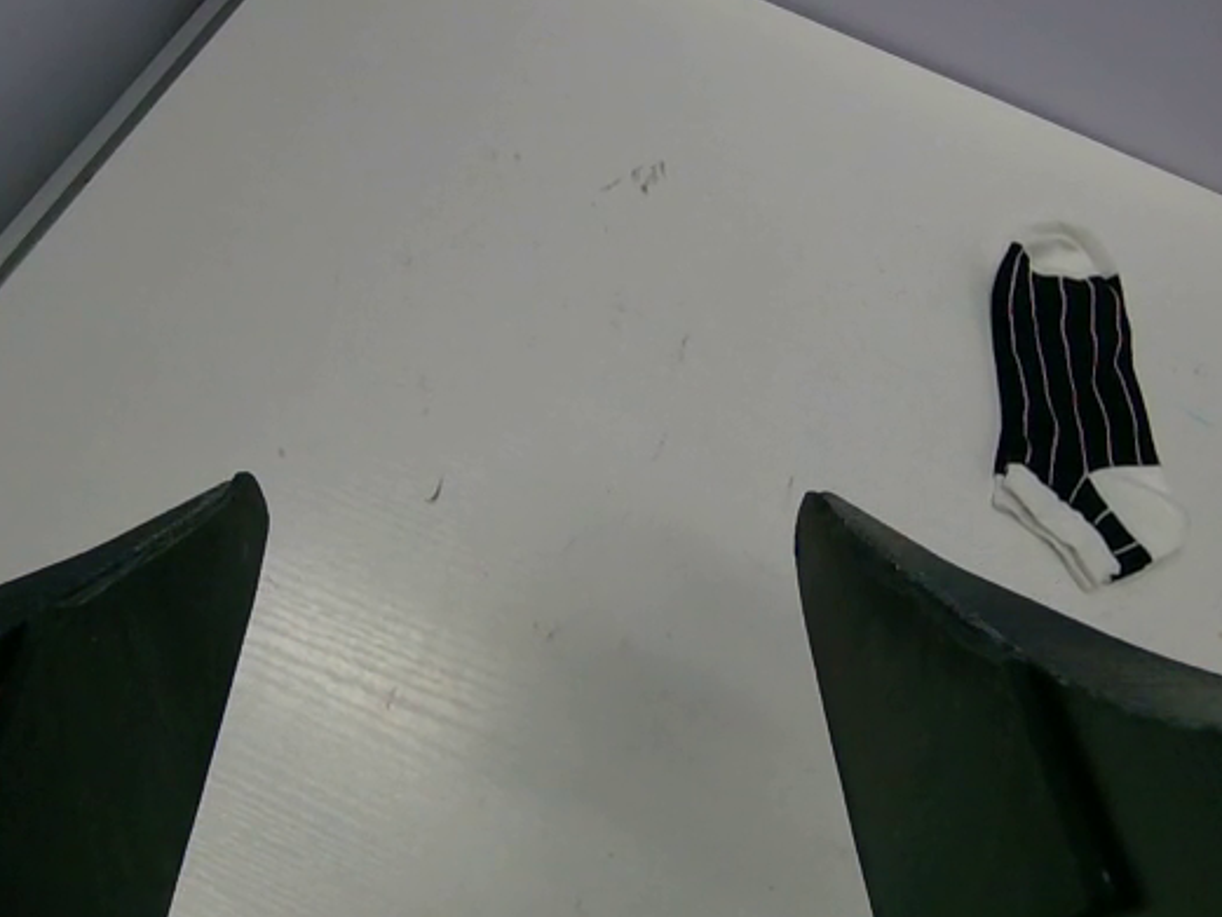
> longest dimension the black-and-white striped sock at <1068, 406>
18.9 cm
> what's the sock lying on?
a white, scuffed flat surface
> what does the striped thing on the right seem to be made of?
it looks like soft knitted fabric.
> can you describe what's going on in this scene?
a pair of dark gripper fingers reaches in from the bottom corners over a mostly empty, scuffed white surface. a single black sock with thin pale stripes and white toe, heel and cuff lies off to the right. some plain greyish areas show past the surface's edges at the top.
